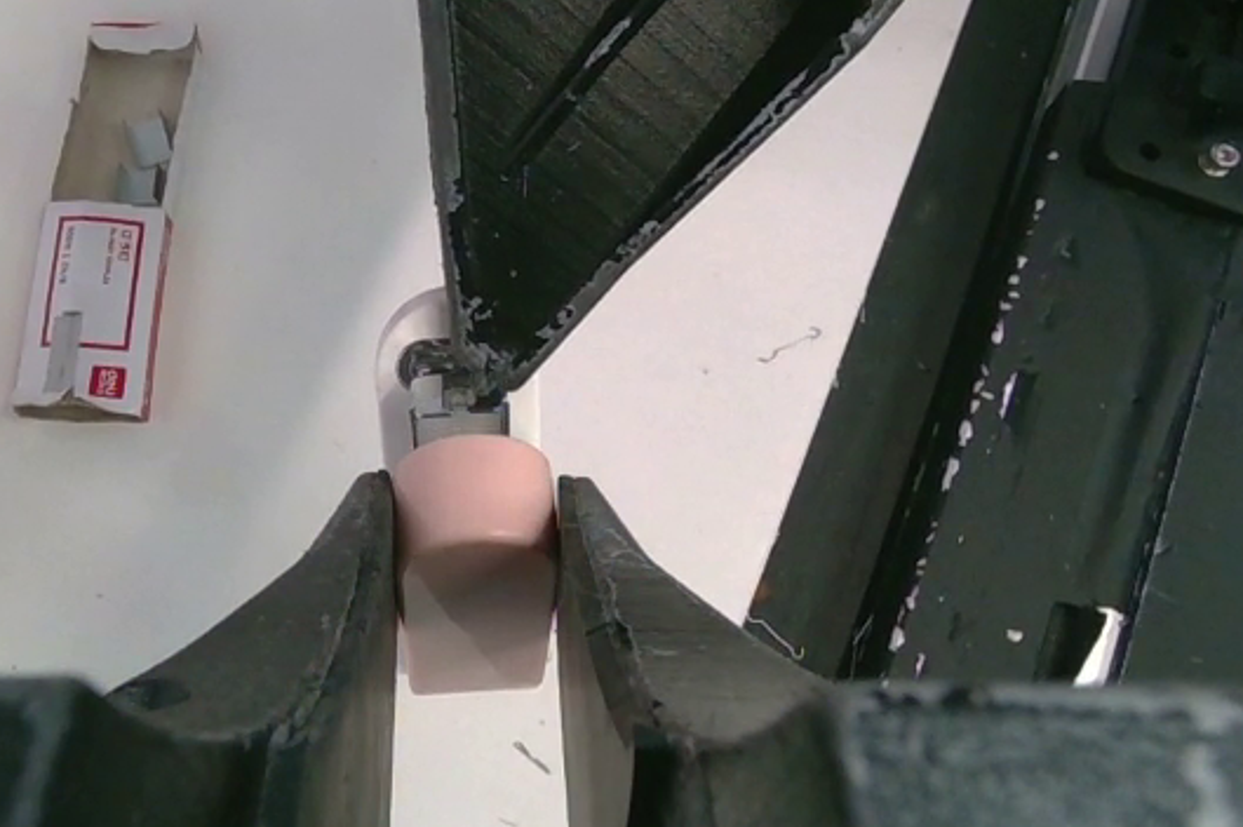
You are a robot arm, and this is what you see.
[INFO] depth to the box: 31 centimeters
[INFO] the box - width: 4 centimeters
